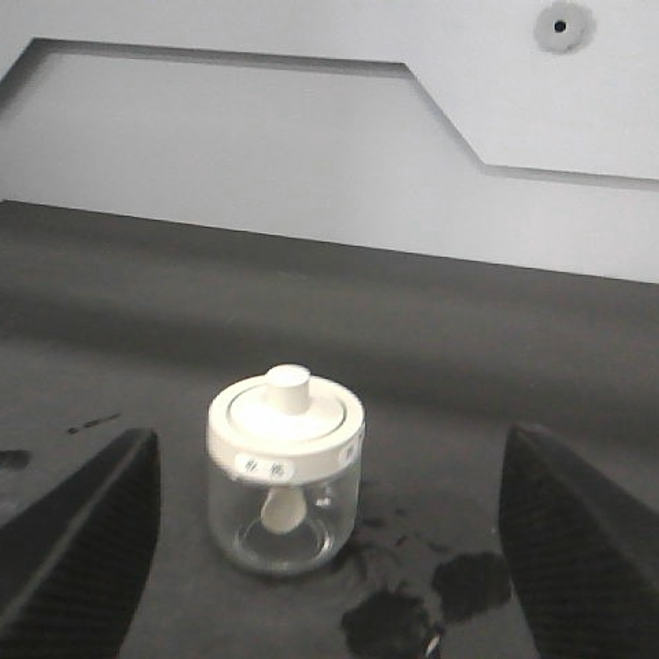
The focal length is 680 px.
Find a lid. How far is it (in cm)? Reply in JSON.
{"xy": [284, 424], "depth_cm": 34.3}
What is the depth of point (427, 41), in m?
0.786
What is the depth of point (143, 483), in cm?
11.0
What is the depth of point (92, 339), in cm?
61.2
